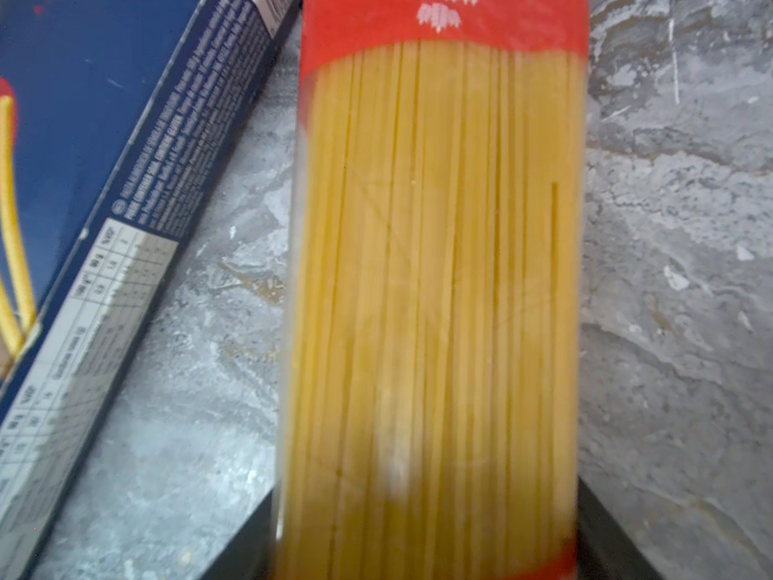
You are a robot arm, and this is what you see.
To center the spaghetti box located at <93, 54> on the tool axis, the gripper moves 0.079 m to the left and 0.090 m up.
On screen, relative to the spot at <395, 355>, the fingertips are lower.
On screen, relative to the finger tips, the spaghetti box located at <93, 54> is higher.
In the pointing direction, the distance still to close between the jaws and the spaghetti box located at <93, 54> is 0.044 m.
